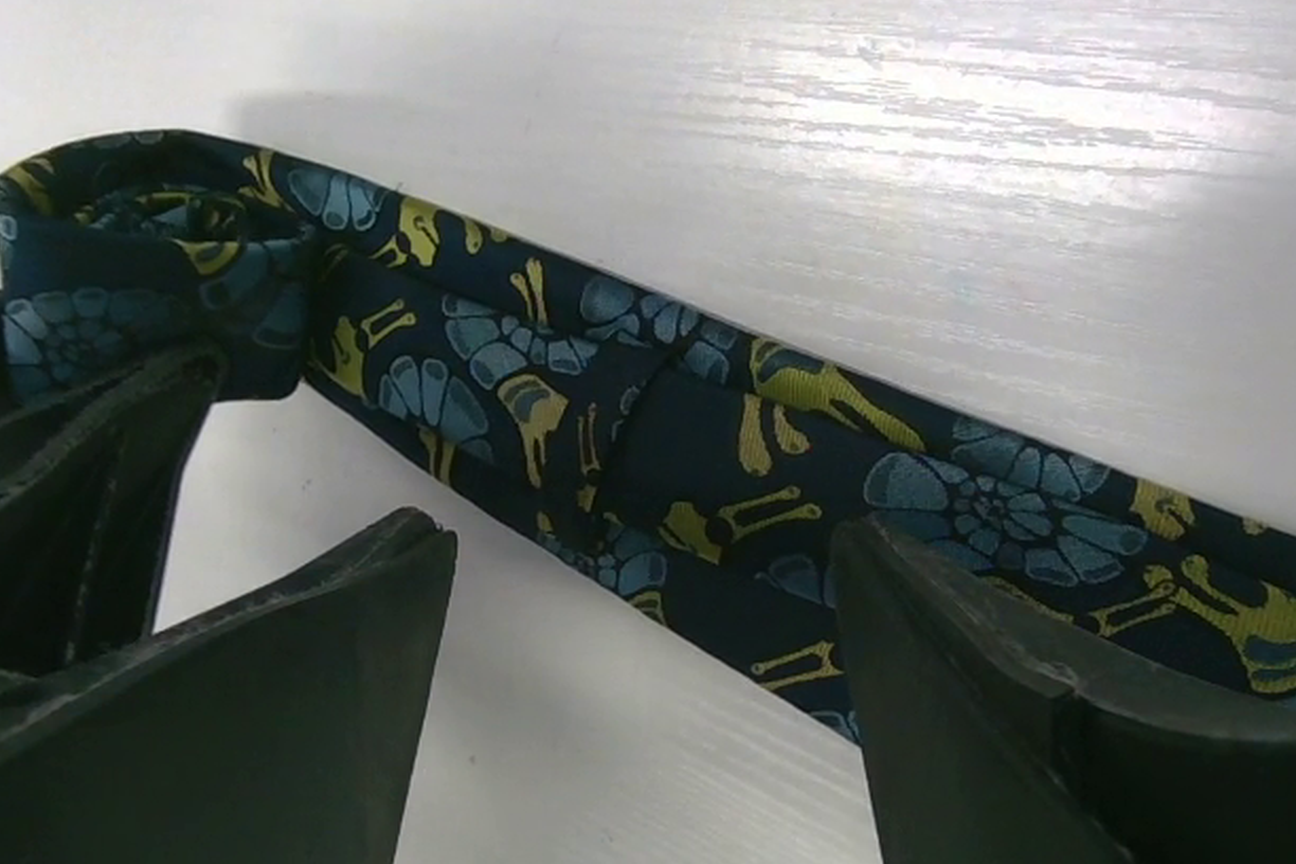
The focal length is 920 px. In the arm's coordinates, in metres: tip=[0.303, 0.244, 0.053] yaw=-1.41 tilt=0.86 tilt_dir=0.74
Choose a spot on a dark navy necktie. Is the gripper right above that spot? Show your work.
Dark navy necktie: pixel (657, 439)
Where the gripper would land: (726, 494)
Error right in the picture ≈ -0.016 m
Error up in the picture ≈ 0.009 m
Picture right, in the arm's axes = (cos(yaw), sin(yaw)) = (cos(-1.41), sin(-1.41)) = (0.160, -0.987)
Picture up, in the arm's axes = (-sin(yaw), cos(yaw)) = (0.987, 0.160)
Move = error right × picture right + error up × picture up = -0.016 × (0.160, -0.987) + 0.009 × (0.987, 0.160) = (0.006, 0.017) m
Goal = tip + move = (0.303, 0.244) + (0.006, 0.017) = (0.309, 0.261) m
Distance to move = √(0.006² + 0.017²) = 0.018 m
Lined up (within 0.02 m)? 0.018 < 0.02, so yes
